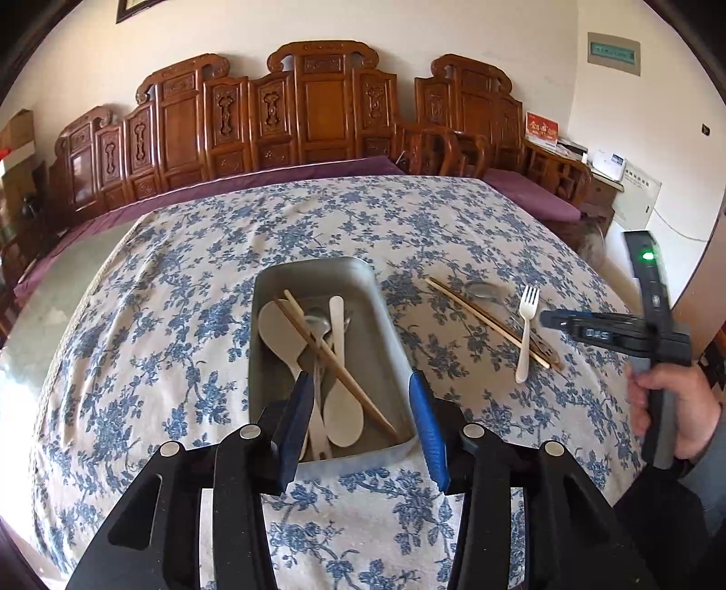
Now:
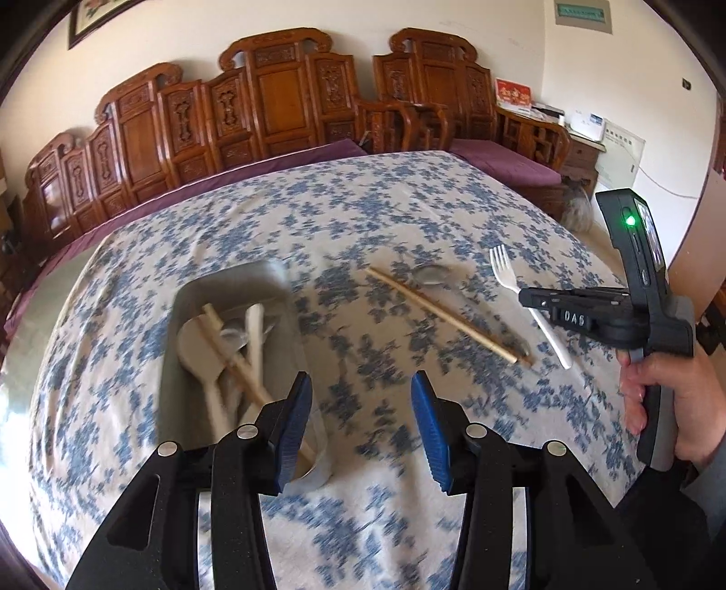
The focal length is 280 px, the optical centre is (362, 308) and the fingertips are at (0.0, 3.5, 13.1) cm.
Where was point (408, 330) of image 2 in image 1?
[466, 333]
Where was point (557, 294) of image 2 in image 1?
[578, 316]
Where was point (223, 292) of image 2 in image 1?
[304, 281]
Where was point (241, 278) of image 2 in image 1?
[325, 271]
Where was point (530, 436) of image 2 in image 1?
[561, 426]
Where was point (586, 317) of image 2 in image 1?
[608, 332]
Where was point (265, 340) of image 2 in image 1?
[346, 330]
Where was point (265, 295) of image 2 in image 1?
[342, 289]
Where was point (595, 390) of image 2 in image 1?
[608, 396]
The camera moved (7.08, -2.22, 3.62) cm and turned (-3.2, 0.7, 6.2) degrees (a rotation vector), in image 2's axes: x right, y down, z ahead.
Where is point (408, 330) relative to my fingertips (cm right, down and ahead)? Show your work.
Match in image 1: (466, 333)
Lens distortion: too large to triangulate
Depth by eye ≈ 26.8 cm
Right of the camera = (x − centre x) × depth / focal length = (408 − 362) × 26.8 / 280 = 4.4 cm
Down from the camera = (y − centre y) × depth / focal length = (330 − 308) × 26.8 / 280 = 2.1 cm
From the fingertips = (right, down, depth) − fingertips = (4.4, 2.1, 26.8) − (0.0, 3.5, 13.1) = (4.4, -1.4, 13.7) cm
Between the fingers? no
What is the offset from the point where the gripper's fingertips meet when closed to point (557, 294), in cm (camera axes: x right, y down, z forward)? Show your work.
Match in image 1: (578, 316)
Lens distortion: too large to triangulate
Depth by eye ≈ 19.6 cm
Right of the camera ≈ 16.6 cm
Down from the camera ≈ -1.2 cm
From the fingertips = (right, down, depth) − fingertips = (16.6, -1.2, 19.6) − (0.0, 3.5, 13.1) = (16.6, -4.7, 6.5) cm
Between the fingers? no
